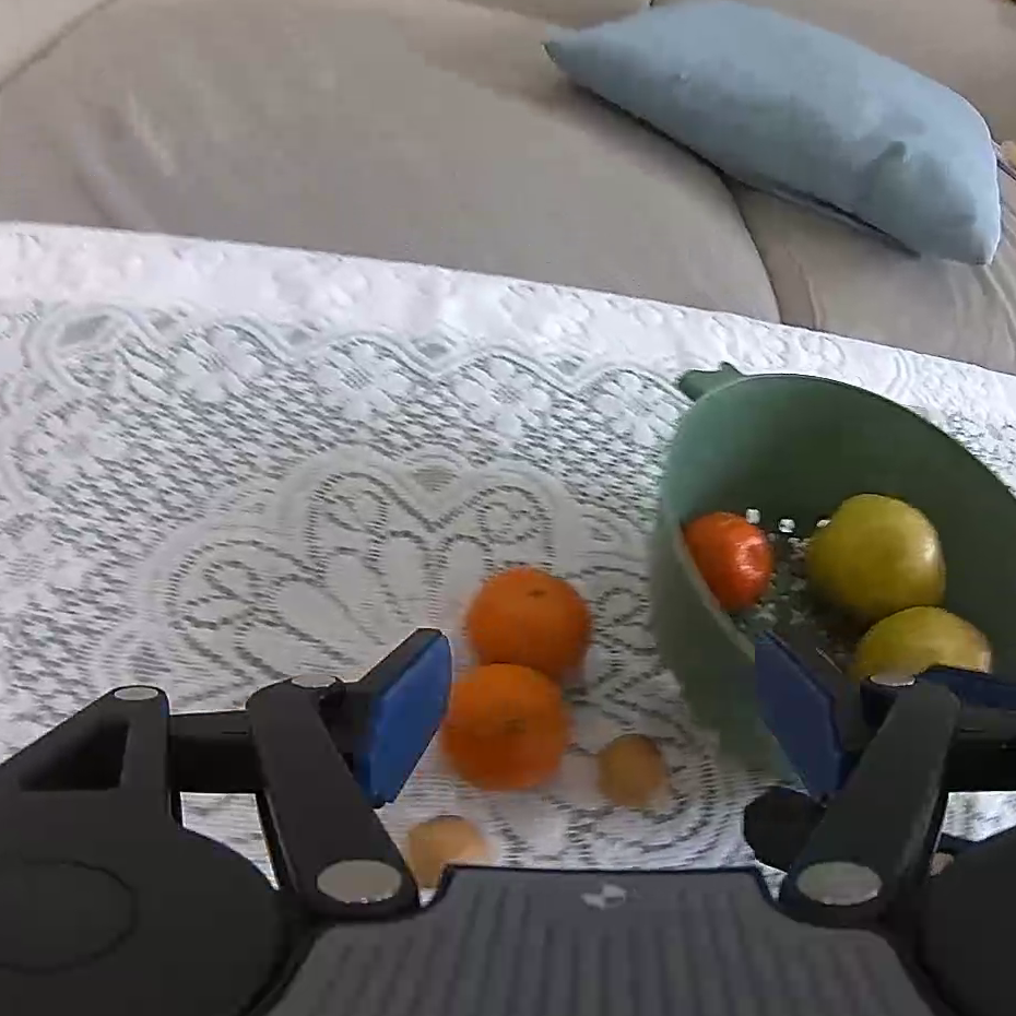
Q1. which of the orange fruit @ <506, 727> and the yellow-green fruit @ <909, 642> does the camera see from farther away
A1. yellow-green fruit

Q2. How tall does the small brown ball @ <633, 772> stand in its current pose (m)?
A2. 0.023

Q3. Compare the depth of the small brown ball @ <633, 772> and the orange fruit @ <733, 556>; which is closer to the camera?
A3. small brown ball

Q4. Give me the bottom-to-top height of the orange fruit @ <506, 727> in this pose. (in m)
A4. 0.039

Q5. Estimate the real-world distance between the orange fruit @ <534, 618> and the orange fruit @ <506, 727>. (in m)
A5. 0.047

